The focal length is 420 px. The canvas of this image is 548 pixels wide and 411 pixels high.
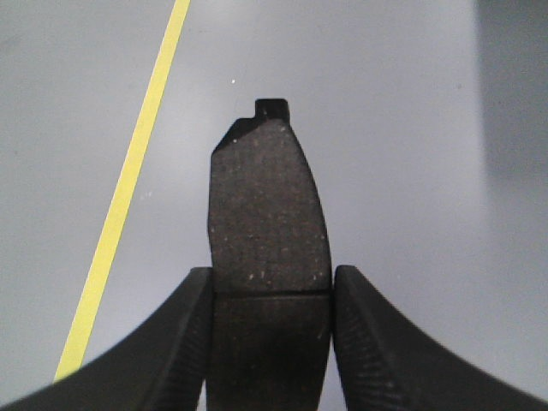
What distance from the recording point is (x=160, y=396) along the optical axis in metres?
0.064

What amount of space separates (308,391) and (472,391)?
2.48 inches

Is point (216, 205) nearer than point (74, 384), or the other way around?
point (74, 384)

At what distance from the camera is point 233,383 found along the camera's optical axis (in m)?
0.116

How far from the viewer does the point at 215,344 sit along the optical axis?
115 millimetres

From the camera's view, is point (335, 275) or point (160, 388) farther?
point (335, 275)

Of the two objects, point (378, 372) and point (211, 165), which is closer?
point (378, 372)

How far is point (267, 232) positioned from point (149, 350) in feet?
0.159

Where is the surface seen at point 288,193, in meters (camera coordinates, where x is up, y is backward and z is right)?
(0.000, -0.119, 0.004)

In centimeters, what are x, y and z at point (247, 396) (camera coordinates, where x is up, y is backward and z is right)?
(-5.6, -11.6, -0.7)

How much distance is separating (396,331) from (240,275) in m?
0.047

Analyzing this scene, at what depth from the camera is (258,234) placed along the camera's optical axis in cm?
11.7

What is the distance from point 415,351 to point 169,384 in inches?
1.71

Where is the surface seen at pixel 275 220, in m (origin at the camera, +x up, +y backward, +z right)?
(-0.008, -0.117, 0.000)

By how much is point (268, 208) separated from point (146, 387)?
0.200 ft

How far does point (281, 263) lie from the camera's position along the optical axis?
11.7 centimetres

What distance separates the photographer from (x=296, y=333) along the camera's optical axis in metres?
0.115

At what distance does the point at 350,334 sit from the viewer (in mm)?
100

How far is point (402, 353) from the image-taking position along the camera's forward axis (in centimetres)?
7.6

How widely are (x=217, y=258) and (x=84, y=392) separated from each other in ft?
0.183

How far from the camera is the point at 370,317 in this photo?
9.0 centimetres
